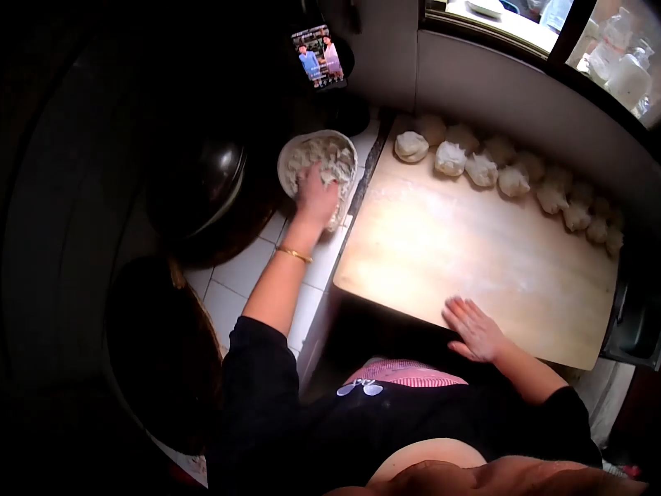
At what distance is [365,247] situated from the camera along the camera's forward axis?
1.791 ft

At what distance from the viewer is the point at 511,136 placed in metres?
0.468

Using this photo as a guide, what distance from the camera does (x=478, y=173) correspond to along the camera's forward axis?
48.4cm

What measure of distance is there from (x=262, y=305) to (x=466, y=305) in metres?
0.400

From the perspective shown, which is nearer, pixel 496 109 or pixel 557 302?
pixel 557 302

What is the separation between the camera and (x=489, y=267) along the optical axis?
47.8cm

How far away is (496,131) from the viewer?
1.571ft

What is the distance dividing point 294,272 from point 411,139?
39.1cm

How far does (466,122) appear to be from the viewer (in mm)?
507

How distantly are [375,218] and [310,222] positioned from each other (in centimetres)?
20.2

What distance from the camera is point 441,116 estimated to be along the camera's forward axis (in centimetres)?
52.8

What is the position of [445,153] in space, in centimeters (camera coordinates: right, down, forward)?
(24.9, -20.7, 49.0)

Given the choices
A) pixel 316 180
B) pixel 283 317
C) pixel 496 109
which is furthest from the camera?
pixel 496 109

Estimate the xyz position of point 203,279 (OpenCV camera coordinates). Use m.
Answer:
(-0.342, 0.085, 0.623)

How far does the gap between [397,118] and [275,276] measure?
50.7 centimetres

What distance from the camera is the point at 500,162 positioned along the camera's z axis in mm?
478

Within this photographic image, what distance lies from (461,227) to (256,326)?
0.456m

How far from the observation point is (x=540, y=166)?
17.40 inches

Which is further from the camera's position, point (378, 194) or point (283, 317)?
point (378, 194)

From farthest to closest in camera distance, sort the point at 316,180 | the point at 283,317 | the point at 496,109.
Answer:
1. the point at 496,109
2. the point at 316,180
3. the point at 283,317

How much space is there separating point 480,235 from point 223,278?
2.083 feet

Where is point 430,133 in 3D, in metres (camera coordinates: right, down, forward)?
(0.238, -0.277, 0.538)
